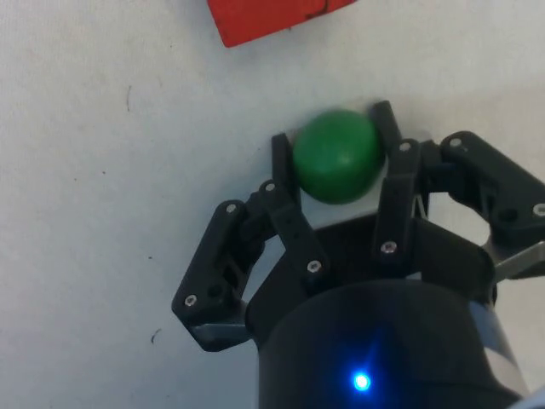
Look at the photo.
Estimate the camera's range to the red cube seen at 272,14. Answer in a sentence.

The depth is 17.4 cm.

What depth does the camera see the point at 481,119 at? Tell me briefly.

Estimated at 25.8 cm.

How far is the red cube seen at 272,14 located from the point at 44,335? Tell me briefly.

Around 27.2 cm.

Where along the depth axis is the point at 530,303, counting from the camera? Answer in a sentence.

It's about 34.3 cm away.

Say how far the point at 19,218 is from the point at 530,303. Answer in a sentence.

That's roughly 31.8 cm.

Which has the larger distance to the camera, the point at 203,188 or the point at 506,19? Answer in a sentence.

I'd go with the point at 203,188.

